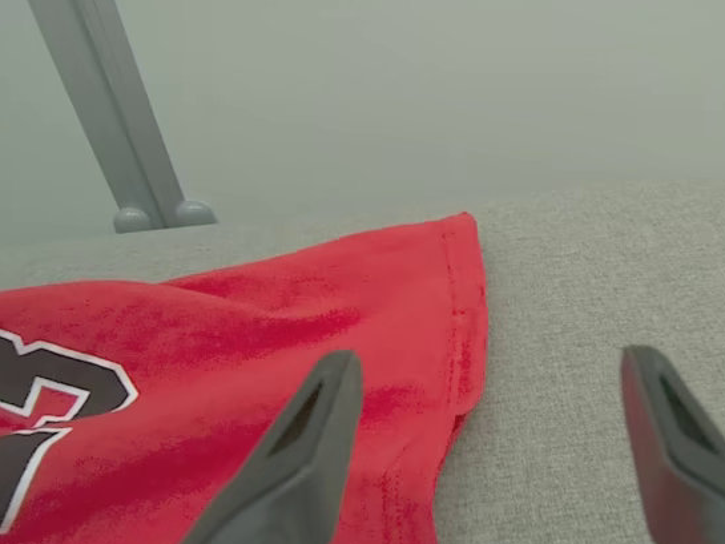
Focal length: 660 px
Compare point (x=403, y=282) with point (x=544, y=416): which one is closer to the camera?
A) point (x=403, y=282)
B) point (x=544, y=416)
B
Point (x=177, y=468) and point (x=669, y=116): how much farther off is the second one?
A) 428 mm
B) 870 mm
C) 1770 mm
D) 210 mm
A
What's the depth of the red hem at (x=470, y=355) in this frame?
A) 177 mm
B) 263 mm
B
I want to know how far point (x=391, y=299) is from the camera.
A) 299 mm
B) 142 mm
C) 67 mm
A
Is point (x=366, y=331) nearer the camera than point (x=385, y=161) is?
A) No
B) Yes
B
